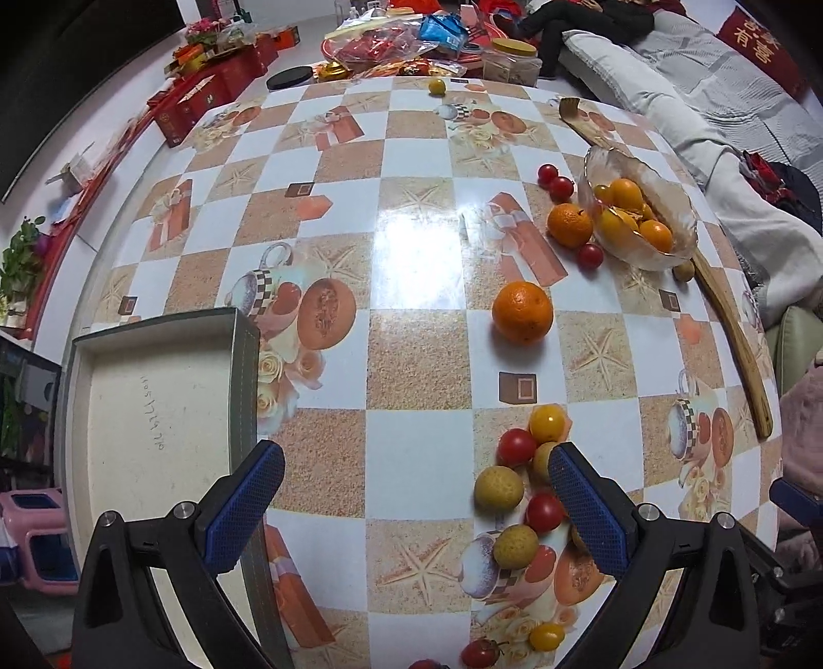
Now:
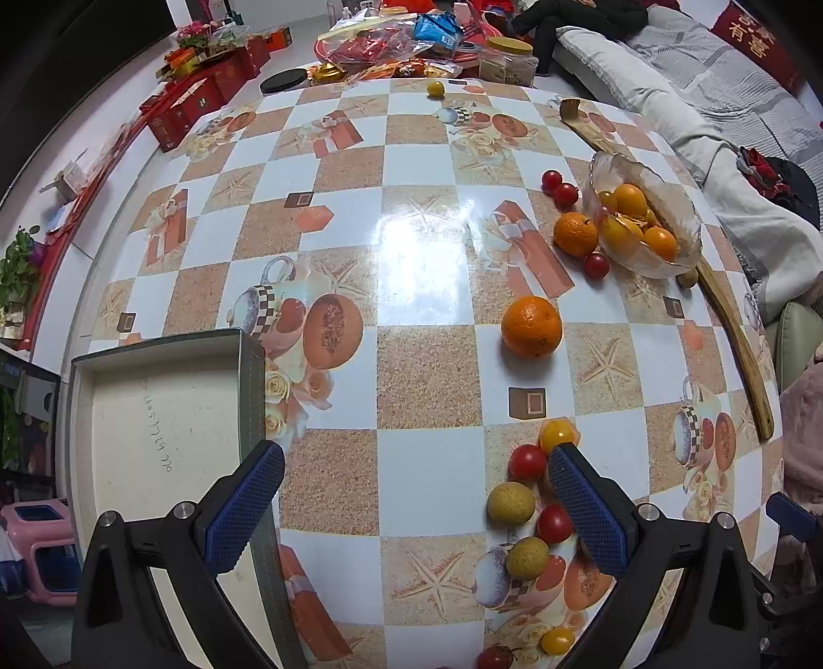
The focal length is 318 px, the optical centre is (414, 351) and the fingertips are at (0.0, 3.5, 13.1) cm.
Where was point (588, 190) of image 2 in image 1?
[582, 182]
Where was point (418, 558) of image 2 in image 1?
[404, 542]
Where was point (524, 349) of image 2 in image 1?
[514, 333]
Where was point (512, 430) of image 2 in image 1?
[502, 415]
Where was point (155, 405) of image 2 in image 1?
[151, 384]
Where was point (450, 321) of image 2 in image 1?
[442, 306]
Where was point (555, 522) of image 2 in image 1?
[545, 510]
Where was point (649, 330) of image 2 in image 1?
[644, 322]
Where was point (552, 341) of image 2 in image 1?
[542, 325]
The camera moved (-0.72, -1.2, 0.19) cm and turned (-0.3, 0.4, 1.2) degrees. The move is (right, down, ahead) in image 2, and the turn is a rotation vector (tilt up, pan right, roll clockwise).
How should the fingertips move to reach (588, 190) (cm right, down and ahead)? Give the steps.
In image 1: (582, 182)
Lens distortion: too large to triangulate
Estimated depth ≈ 20.2 cm
Right of the camera ≈ 13.8 cm
Down from the camera ≈ -12.9 cm
Offset = (right, down, depth) − fingertips = (13.8, -12.9, 20.2) − (0.0, 3.5, 13.1) = (13.8, -16.4, 7.1) cm
Between the fingers? no
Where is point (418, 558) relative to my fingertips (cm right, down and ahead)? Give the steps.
In image 1: (404, 542)
Lens distortion: too large to triangulate
Estimated depth ≈ 16.0 cm
Right of the camera ≈ 0.3 cm
Down from the camera ≈ 12.3 cm
Offset = (right, down, depth) − fingertips = (0.3, 12.3, 16.0) − (0.0, 3.5, 13.1) = (0.3, 8.8, 2.9) cm
Between the fingers? no
